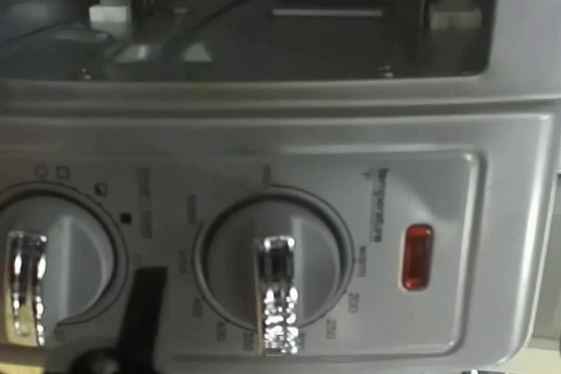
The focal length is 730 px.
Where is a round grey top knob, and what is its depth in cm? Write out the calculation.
Location: (46, 243)
Edges: (3, 293), (96, 218)
Span in the image = √((96 − 3)² + (293 − 218)²) = 119 px
Real span ≈ 3.0 cm
Distance from the camera = focal length × real span / span in the image = 730 × 3.0 / 119 = 18.4 cm
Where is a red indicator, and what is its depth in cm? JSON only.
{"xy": [418, 245], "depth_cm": 19.1}
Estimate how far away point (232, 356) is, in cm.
20.4
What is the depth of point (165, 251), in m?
0.193
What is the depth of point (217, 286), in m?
0.193
